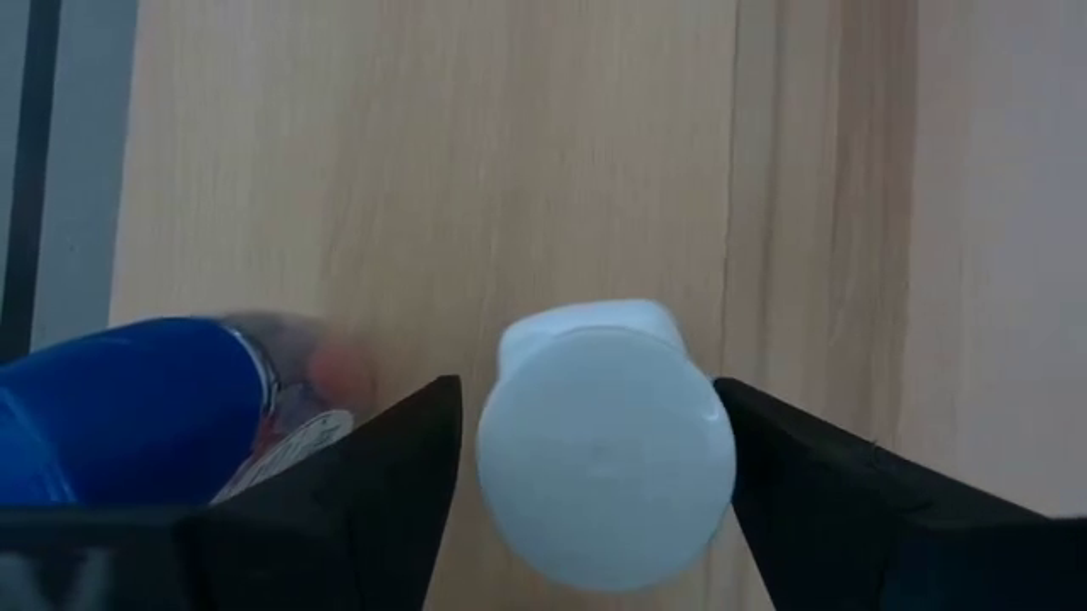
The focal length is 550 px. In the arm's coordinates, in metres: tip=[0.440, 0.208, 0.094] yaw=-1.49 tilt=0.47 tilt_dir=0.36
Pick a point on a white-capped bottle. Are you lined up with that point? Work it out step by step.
White-capped bottle: pixel (605, 445)
Spot straight below the gripper: (598, 406)
Offset right in the picture: about 0.003 m
Offset up in the picture: about -0.004 m
Picture right, in the arm's axes = (cos(yaw), sin(yaw)) = (cos(-1.49), sin(-1.49)) = (0.081, -0.997)
Picture up, in the arm's axes = (-sin(yaw), cos(yaw)) = (0.997, 0.081)
Move = offset right * picture right + offset up * picture up = 0.003 * (0.081, -0.997) + (-0.004) * (0.997, 0.081) = (-0.004, -0.003) m
Goal = tip + move = (0.440, 0.208) + (-0.004, -0.003) = (0.436, 0.205) m
Length of the move = sqrt((-0.004)^2 + (-0.003)^2) = 0.005 m
Lined up (within 0.02 m)? 0.005 < 0.02, so yes
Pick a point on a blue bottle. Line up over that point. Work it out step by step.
Blue bottle: pixel (129, 408)
Spot straight below the gripper: (598, 406)
Offset right in the picture: about -0.073 m
Offset up in the picture: about 0.001 m
Picture right, in the arm's axes = (cos(yaw), sin(yaw)) = (cos(-1.49), sin(-1.49)) = (0.081, -0.997)
Picture up, in the arm's axes = (-sin(yaw), cos(yaw)) = (0.997, 0.081)
Move = offset right * picture right + offset up * picture up = -0.073 * (0.081, -0.997) + 0.001 * (0.997, 0.081) = (-0.005, 0.073) m
Goal = tip + move = (0.440, 0.208) + (-0.005, 0.073) = (0.435, 0.281) m
Length of the move = sqrt((-0.005)^2 + 0.073^2) = 0.073 m
Lined up before moving (within 0.02 m)? 0.073 >= 0.02, so no
